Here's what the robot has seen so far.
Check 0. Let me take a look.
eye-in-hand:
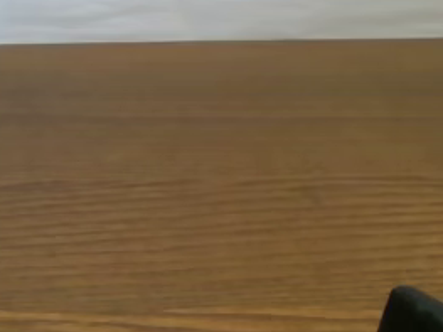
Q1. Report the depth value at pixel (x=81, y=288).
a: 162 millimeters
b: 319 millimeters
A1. b

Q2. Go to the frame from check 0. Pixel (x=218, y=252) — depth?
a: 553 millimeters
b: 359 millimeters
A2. b

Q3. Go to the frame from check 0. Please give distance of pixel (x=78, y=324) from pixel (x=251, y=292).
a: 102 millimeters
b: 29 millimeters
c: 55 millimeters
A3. a

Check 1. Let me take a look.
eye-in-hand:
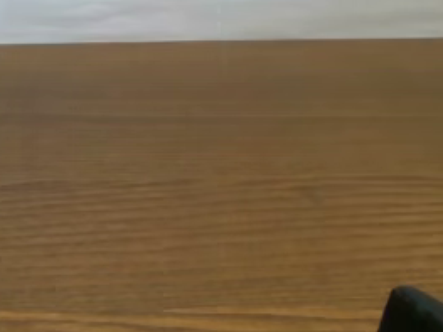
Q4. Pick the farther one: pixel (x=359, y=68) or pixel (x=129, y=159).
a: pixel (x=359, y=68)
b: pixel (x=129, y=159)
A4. a

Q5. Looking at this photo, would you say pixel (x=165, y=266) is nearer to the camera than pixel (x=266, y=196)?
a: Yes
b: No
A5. a

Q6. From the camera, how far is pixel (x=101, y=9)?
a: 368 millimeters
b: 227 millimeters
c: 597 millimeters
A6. c

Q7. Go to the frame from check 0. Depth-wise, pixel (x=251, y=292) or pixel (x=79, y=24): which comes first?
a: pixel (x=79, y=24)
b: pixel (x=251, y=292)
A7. b

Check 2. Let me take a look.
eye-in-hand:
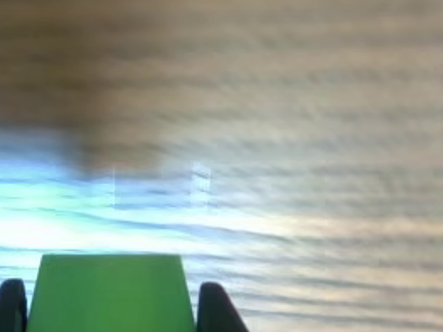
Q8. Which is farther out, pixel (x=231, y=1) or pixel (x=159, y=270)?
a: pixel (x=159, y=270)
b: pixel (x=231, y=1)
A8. b

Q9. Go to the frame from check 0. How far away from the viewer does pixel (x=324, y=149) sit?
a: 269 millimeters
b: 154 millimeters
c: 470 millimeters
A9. c

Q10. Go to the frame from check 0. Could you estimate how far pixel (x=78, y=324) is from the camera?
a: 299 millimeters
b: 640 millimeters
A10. a

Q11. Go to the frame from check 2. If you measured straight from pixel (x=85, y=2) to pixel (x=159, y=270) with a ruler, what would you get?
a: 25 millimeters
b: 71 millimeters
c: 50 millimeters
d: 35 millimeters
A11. b

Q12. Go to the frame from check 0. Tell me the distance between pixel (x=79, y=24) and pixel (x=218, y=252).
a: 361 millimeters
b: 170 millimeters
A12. a

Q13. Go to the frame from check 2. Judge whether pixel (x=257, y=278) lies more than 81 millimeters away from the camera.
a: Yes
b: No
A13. a

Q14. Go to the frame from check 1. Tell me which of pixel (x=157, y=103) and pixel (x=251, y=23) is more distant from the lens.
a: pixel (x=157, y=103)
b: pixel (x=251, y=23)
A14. b

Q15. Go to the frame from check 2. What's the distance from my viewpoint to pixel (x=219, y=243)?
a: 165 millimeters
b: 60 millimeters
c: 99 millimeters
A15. a

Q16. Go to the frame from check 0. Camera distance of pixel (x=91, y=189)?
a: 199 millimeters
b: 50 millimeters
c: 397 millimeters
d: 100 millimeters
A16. c

